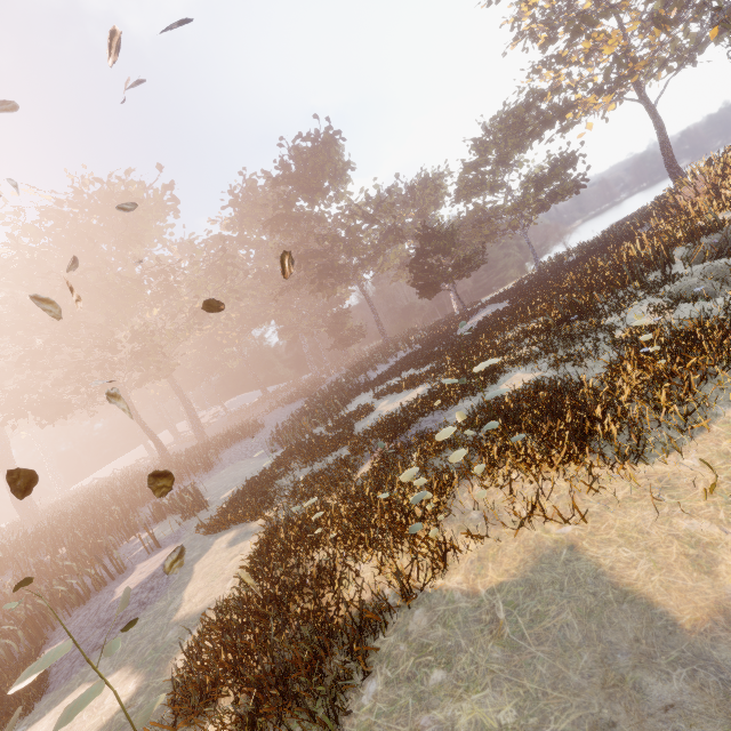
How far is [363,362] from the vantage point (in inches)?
1452

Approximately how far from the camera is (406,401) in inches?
610

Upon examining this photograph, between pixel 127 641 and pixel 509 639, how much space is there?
9.13 meters

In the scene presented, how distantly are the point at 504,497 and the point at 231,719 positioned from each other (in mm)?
5067

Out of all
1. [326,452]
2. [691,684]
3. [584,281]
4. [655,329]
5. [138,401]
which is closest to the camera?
[691,684]

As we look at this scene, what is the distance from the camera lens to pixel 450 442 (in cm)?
947

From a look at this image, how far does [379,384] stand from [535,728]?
20.7 metres

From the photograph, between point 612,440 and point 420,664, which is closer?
point 420,664

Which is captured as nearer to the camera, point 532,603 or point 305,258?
point 532,603

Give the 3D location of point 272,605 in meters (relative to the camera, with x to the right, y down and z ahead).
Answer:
(-1.60, 4.13, 6.27)

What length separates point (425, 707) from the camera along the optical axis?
3.86 m

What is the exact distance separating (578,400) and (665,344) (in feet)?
10.1

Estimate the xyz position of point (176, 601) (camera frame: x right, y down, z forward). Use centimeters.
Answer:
(-478, 597, 925)

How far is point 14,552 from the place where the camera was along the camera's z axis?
23.3 metres

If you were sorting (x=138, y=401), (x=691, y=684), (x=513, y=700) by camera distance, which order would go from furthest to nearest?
(x=138, y=401) > (x=513, y=700) > (x=691, y=684)

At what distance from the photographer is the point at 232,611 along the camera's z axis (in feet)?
24.0

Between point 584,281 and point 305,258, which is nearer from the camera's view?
point 584,281

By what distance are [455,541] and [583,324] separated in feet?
33.0

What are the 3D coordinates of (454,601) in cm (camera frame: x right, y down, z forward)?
(119, 317, 491)

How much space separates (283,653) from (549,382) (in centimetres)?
823

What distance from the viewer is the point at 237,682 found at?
17.6 feet

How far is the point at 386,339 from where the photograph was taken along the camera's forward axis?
4894 centimetres

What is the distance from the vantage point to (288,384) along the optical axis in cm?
6988
